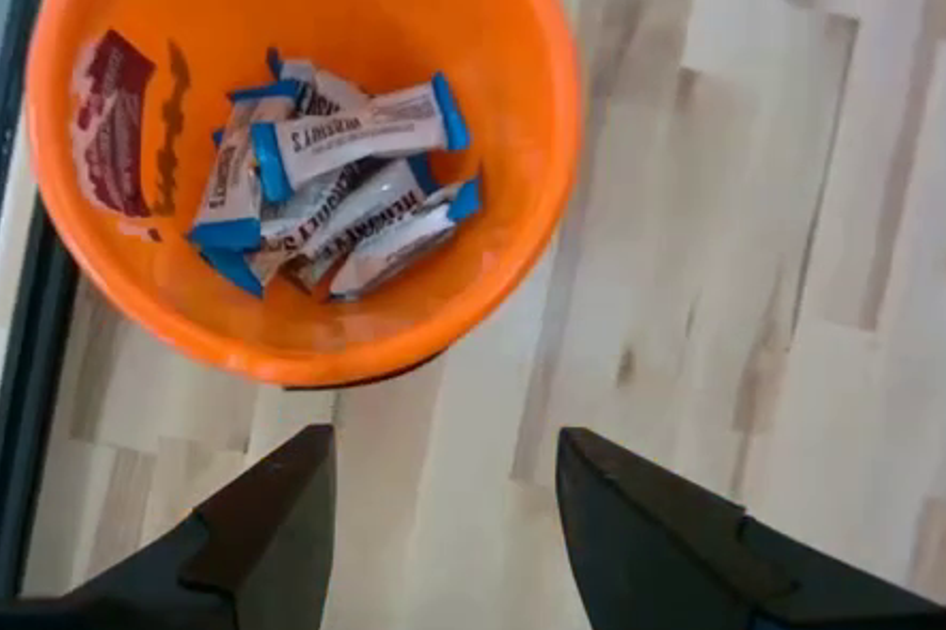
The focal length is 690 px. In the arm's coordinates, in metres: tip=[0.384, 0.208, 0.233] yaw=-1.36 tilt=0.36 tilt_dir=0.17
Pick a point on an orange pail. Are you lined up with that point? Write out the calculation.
Orange pail: at (163, 18)
Where the gripper would land: (402, 379)
Error right in the image ~ -0.088 m
Error up in the image ~ 0.135 m
Image right, in the arm's axes = (cos(yaw), sin(yaw)) = (cos(-1.36), sin(-1.36)) = (0.209, -0.978)
Image up, in the arm's axes = (-sin(yaw), cos(yaw)) = (0.978, 0.209)
Move = error right * image right + error up * image up = -0.088 * (0.209, -0.978) + 0.135 * (0.978, 0.209) = (0.114, 0.114) m
Goal = tip + move = (0.384, 0.208) + (0.114, 0.114) = (0.498, 0.322) m
Length of the move = sqrt(0.114**2 + 0.114**2) = 0.161 m
Lined up (within 0.02 m)? 0.161 >= 0.02, so no
